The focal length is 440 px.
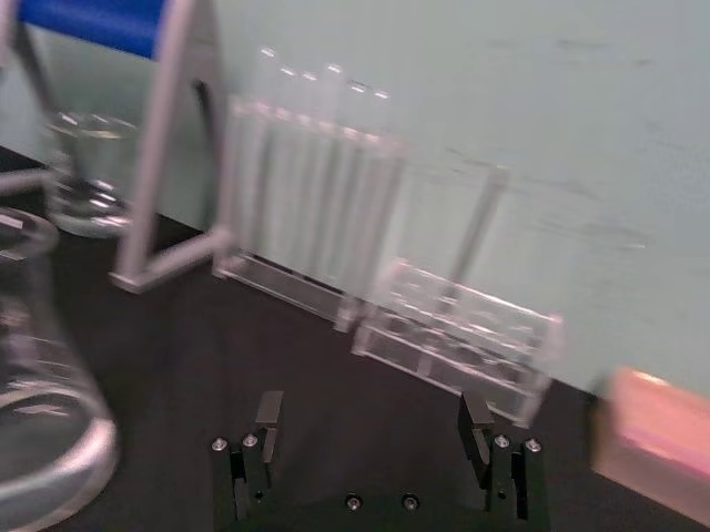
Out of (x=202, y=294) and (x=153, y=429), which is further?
(x=202, y=294)

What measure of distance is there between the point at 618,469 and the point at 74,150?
0.565 m

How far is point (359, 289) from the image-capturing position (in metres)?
0.488

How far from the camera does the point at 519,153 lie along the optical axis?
37.5 centimetres

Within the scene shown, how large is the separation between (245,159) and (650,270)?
0.383 m

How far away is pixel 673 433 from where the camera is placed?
310 millimetres

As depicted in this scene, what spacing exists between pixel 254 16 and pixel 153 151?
17.9 centimetres

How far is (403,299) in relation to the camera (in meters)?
0.461

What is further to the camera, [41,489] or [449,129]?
[449,129]

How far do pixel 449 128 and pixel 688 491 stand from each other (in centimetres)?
33.2

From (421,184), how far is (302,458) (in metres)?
0.265

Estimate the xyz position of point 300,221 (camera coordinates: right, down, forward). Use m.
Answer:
(-0.059, -0.051, 0.494)

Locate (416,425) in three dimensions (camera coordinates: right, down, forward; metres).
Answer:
(0.050, 0.123, 0.338)

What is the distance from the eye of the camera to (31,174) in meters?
0.581

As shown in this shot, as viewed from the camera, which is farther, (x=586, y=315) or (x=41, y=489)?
(x=586, y=315)

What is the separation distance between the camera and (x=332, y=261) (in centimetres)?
49.4

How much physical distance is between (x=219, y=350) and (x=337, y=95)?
243mm

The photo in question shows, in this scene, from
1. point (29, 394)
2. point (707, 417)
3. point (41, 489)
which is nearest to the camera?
point (41, 489)

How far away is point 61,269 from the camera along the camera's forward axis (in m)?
0.421

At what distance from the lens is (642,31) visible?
1.027 ft

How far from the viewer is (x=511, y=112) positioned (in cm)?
36.7

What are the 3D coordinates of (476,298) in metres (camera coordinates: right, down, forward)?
(0.122, 0.032, 0.427)

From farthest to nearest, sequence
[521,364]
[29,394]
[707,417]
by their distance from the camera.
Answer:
[521,364] > [707,417] > [29,394]
